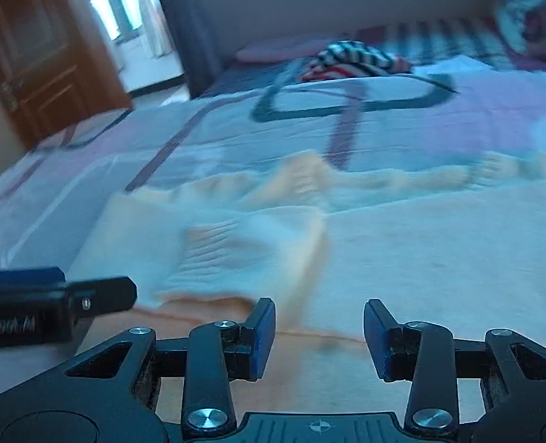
[request] Checking: how far is the spot at x=343, y=228 from my camera right now? Use inches. Leave out the unit.
[reply] 10.4
[request] Estimate how far the spot at x=178, y=49 lies from the spot at x=142, y=85 in the physical scene. Use inches. Leave out the unit.
[reply] 84.2
[request] Between the spot at x=161, y=219 and the spot at x=488, y=317, how far is it? Use inches. Leave out the unit.
[reply] 10.8
[request] Which is closer: the spot at x=488, y=317, the spot at x=375, y=194?
[reply] spot at x=488, y=317
[request] Which is nearest the camera out of the spot at x=142, y=85 and the spot at x=178, y=49?
[reply] spot at x=178, y=49
